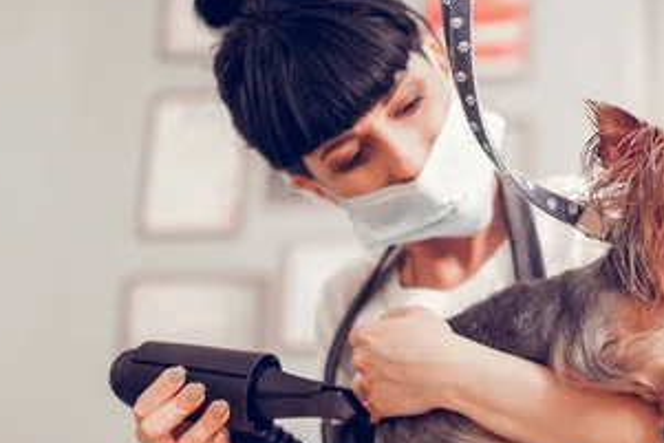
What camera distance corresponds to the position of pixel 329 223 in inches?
114

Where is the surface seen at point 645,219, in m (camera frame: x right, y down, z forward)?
(0.33, 0.00, 1.04)

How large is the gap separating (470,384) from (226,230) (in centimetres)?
194

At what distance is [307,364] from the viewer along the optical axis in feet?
9.21

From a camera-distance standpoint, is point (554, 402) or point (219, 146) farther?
point (219, 146)

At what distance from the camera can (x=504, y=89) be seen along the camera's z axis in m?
2.77

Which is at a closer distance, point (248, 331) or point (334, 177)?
point (334, 177)

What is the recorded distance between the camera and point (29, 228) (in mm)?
3006

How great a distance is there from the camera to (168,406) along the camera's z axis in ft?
4.11

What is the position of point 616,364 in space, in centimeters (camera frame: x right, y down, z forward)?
(30, 15, 107)

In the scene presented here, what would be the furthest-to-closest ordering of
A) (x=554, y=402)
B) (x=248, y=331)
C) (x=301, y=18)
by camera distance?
(x=248, y=331) → (x=301, y=18) → (x=554, y=402)

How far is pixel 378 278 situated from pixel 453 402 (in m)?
0.50

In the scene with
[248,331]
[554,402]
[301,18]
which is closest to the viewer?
[554,402]

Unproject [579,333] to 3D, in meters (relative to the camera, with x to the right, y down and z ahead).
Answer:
(0.27, 0.12, 1.11)

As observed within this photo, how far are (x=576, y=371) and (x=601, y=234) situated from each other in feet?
0.52

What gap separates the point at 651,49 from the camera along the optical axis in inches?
108

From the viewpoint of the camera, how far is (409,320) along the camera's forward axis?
1.18 meters

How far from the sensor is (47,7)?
310cm

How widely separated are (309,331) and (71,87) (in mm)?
1107

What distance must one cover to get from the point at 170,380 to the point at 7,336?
1740 mm

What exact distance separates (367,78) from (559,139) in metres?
1.48

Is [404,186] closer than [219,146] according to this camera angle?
Yes

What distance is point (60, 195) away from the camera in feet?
10.3
